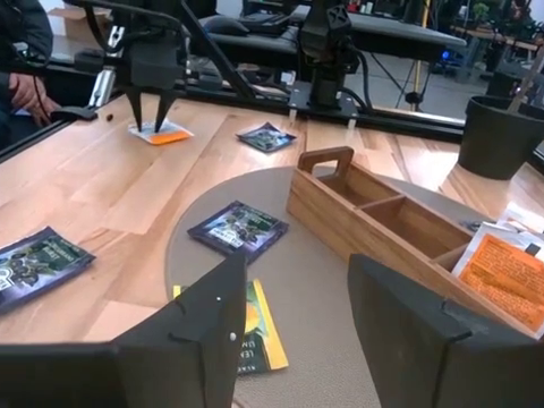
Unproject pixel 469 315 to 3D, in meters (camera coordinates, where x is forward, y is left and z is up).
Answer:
(0.069, -0.037, -0.021)

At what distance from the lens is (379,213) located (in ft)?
1.094

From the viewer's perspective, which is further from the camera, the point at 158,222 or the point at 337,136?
the point at 337,136

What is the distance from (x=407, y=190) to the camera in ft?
1.543

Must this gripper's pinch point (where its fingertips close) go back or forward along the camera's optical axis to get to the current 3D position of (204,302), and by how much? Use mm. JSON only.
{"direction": "back", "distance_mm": 37}

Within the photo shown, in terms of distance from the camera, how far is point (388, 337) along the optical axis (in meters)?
0.082

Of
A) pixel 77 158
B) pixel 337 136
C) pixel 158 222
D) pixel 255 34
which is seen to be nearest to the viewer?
pixel 158 222

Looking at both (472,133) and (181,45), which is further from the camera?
(472,133)

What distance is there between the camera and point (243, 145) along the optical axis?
52.8 cm

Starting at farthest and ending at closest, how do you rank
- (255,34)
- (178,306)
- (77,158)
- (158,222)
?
1. (255,34)
2. (77,158)
3. (158,222)
4. (178,306)

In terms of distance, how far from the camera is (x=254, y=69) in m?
1.027

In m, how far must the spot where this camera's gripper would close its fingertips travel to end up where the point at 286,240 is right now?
0.234

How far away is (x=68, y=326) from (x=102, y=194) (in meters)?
0.170

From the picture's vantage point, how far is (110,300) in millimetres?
256

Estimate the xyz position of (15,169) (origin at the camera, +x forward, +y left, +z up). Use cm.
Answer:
(39.0, 27.7, 3.7)

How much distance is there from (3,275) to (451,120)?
75.6cm

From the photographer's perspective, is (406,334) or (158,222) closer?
(406,334)

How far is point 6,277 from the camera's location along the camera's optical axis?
253 millimetres

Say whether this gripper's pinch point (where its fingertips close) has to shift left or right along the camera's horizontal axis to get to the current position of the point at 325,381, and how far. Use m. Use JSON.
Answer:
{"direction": "right", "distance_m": 0.024}

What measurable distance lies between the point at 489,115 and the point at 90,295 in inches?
21.08

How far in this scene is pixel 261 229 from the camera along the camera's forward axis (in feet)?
1.135

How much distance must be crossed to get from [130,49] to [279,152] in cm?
22.8

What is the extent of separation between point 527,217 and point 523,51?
213.80 inches

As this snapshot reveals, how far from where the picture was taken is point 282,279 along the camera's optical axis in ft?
0.975

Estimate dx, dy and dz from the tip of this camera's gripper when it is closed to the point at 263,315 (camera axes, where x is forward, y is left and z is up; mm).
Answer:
(147, 15, -59)

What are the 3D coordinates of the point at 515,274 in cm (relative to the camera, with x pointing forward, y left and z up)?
(24.5, -16.2, -4.7)

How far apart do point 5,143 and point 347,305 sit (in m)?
1.221
